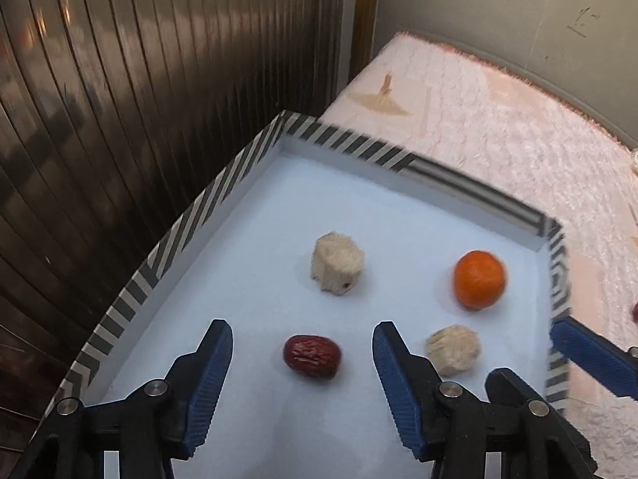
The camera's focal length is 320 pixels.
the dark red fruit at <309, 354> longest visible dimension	2.7 centimetres
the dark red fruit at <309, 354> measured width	1.9 centimetres
